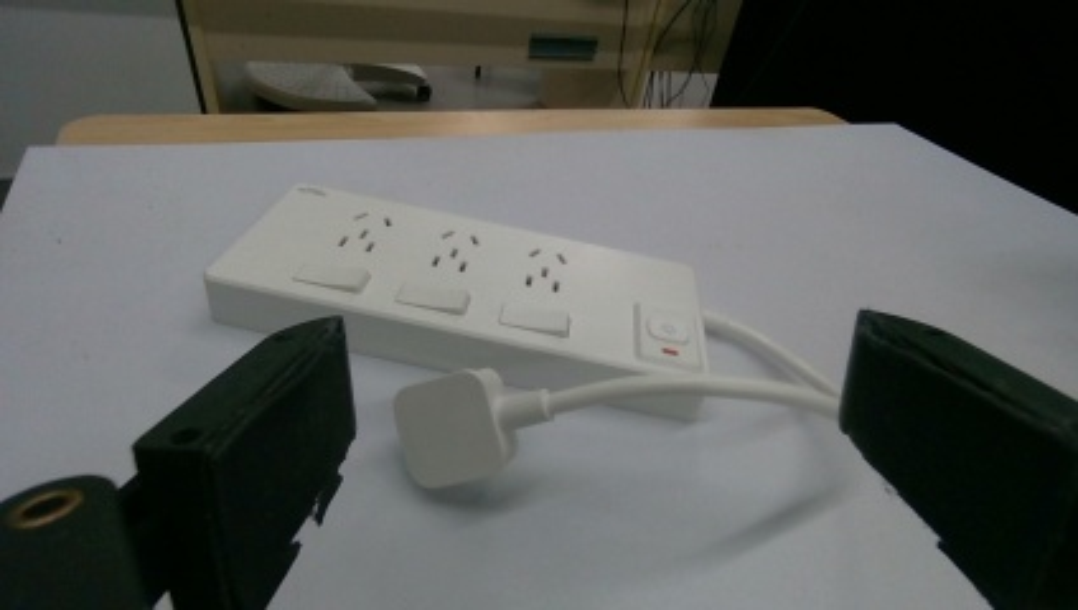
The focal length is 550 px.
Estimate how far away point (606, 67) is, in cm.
160.9
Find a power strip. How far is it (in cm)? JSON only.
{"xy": [458, 293], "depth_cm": 23.7}
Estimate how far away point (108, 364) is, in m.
0.21
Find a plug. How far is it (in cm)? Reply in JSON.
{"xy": [458, 415], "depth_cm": 18.1}
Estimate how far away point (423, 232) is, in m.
0.27
